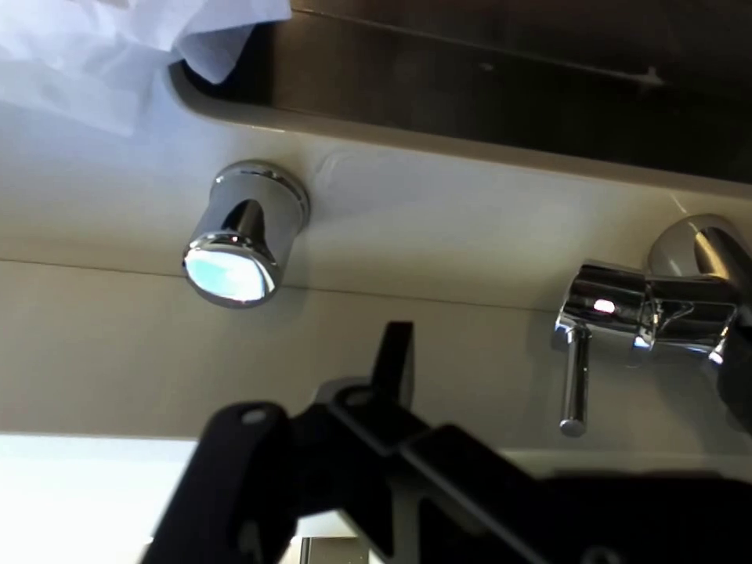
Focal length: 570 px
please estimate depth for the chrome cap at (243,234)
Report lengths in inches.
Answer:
about 9.6 in
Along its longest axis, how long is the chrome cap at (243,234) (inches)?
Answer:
about 2.8 in
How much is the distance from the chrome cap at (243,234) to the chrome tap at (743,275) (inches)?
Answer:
about 9.6 in
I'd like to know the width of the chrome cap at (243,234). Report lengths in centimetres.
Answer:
about 4.0 cm
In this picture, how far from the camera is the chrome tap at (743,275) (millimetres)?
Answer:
about 295 mm
